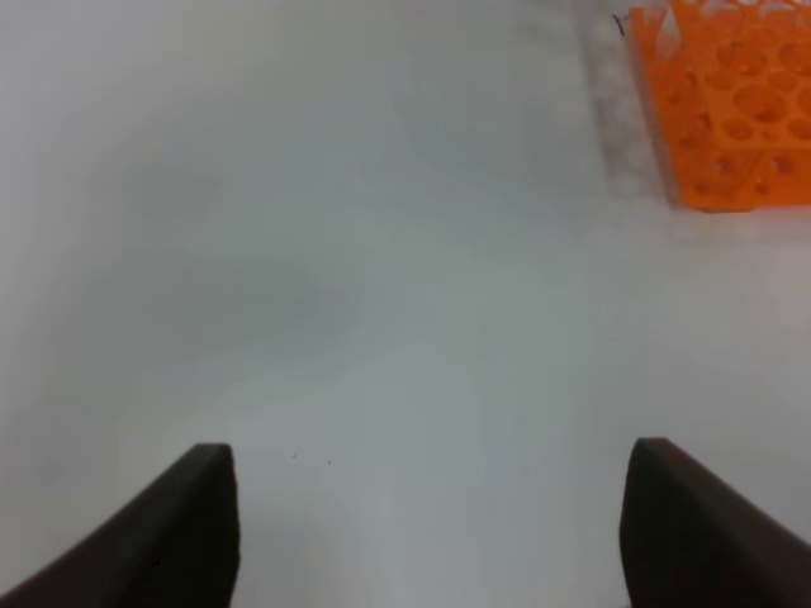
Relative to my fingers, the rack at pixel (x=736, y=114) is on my right.
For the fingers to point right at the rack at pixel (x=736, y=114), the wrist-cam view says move up.
